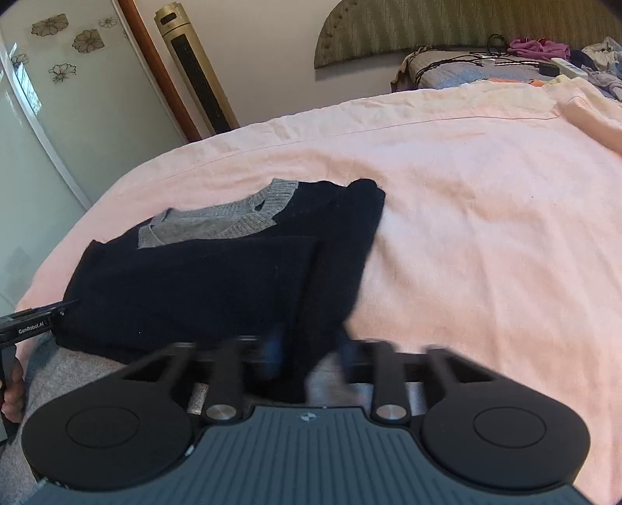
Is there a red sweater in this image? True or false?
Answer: false
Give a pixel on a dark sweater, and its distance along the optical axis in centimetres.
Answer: column 202, row 284, 19.3 cm
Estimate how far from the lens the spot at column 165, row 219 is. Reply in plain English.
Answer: Roughly 32.7 cm from the viewpoint.
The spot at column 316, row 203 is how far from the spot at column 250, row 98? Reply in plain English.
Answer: ~120.8 cm
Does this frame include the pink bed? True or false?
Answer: true
